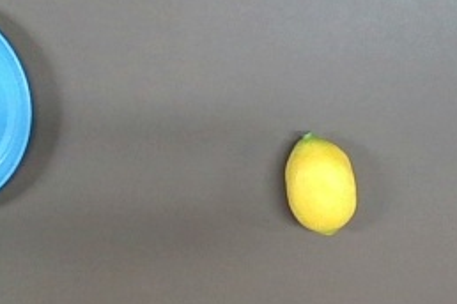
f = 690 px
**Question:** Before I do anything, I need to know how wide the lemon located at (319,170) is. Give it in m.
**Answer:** 0.058 m

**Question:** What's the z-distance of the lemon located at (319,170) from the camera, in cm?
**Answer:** 56.9 cm

